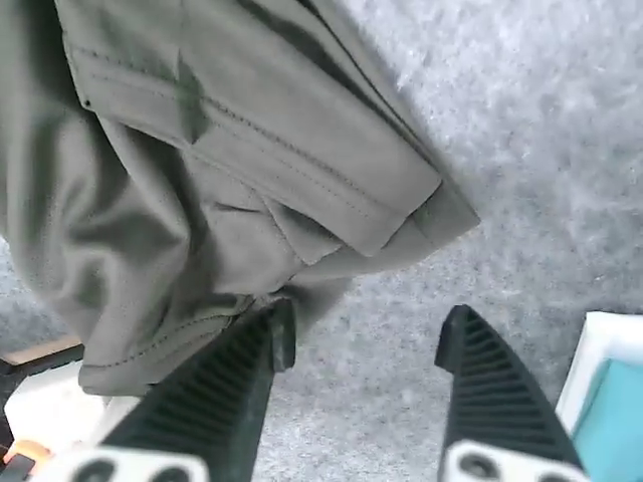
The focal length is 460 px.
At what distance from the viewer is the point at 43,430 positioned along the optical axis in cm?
22.8

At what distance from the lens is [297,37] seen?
0.148 meters

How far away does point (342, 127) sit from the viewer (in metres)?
0.154

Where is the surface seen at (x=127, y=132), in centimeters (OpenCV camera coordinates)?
(-6.6, -3.6, 15.8)

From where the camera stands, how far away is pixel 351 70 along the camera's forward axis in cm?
15.2

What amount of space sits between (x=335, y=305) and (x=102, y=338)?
0.305ft

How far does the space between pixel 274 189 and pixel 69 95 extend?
0.076 m

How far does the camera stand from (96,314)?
0.180 meters

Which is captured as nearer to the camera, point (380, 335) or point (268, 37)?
point (268, 37)

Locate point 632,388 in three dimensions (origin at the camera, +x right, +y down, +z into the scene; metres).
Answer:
(0.119, 0.057, 0.171)

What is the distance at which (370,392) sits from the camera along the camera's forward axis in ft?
0.733

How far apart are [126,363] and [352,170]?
0.115m

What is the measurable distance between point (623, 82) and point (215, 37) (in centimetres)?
13.2

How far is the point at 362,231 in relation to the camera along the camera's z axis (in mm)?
170

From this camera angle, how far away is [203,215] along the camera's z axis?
0.179 m

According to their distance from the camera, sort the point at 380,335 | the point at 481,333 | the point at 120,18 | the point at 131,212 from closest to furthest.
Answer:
the point at 481,333 → the point at 120,18 → the point at 131,212 → the point at 380,335

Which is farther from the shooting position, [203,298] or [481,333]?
[203,298]

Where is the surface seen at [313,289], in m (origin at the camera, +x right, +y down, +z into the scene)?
(-0.001, 0.023, 0.196)

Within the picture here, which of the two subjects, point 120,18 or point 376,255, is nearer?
point 120,18

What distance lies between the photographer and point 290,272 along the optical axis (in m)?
0.184

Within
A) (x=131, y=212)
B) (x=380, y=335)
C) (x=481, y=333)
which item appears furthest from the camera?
(x=380, y=335)

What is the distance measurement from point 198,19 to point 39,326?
0.542 feet

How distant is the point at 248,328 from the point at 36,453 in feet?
0.631
